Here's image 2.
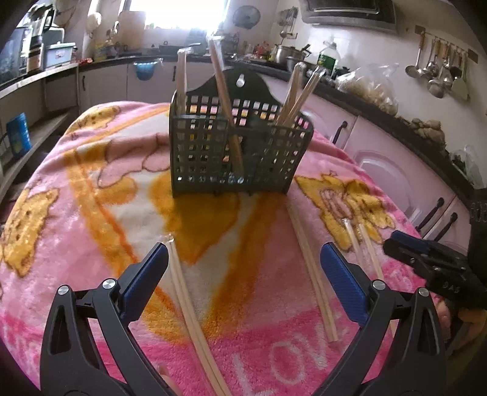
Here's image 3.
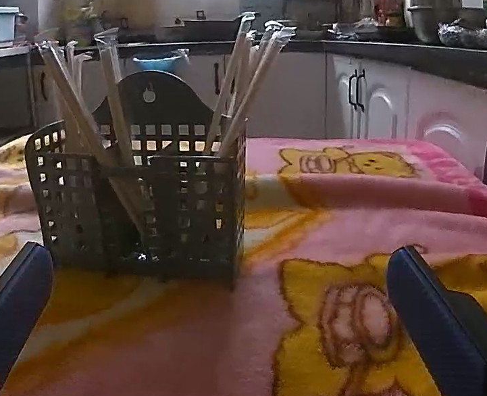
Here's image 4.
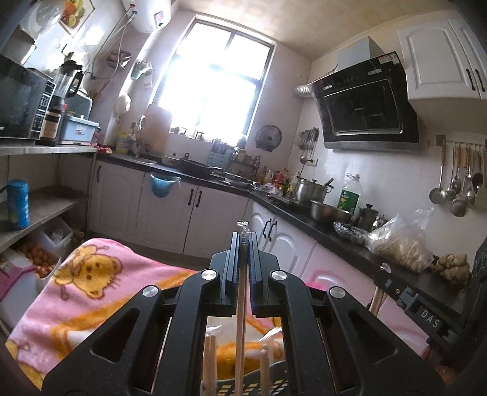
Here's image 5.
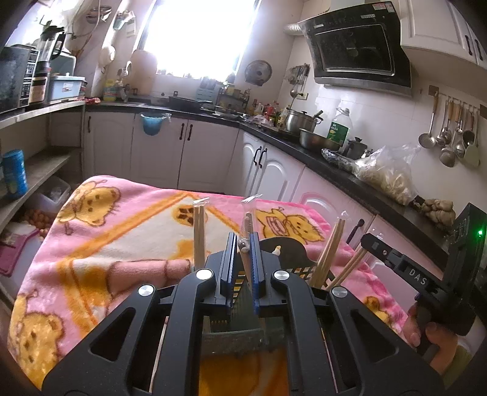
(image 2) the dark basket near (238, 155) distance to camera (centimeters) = 22.7
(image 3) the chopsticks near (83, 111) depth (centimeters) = 29.5
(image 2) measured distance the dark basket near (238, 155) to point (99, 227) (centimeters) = 19.0
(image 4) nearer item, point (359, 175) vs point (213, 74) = point (359, 175)
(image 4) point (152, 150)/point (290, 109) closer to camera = point (152, 150)
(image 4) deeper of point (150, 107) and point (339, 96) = point (150, 107)
